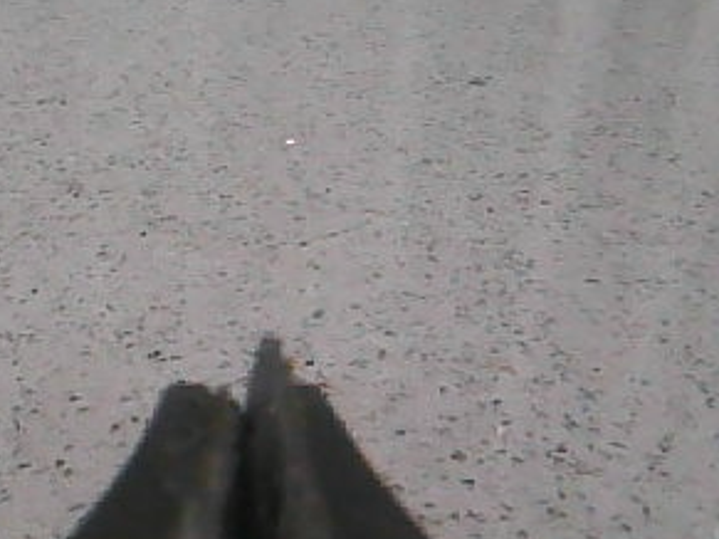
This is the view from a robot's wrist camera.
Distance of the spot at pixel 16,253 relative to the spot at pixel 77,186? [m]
0.038 m
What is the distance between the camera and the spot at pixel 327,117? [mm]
379 mm
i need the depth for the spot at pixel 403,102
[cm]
39.4 cm
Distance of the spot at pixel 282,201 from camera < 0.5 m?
Yep
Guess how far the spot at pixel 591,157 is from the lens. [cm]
36.9 cm
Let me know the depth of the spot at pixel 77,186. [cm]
32.2 cm
